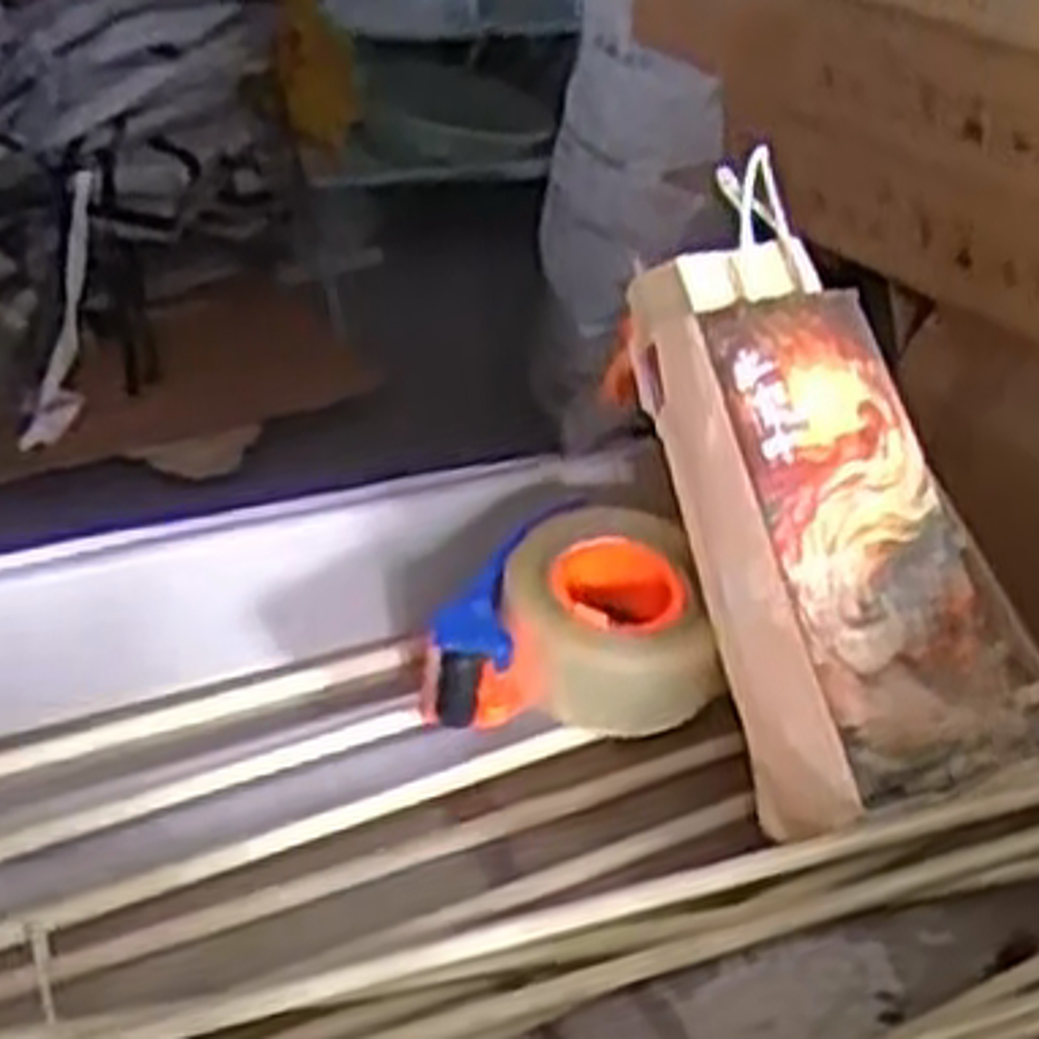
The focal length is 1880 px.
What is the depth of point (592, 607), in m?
1.012
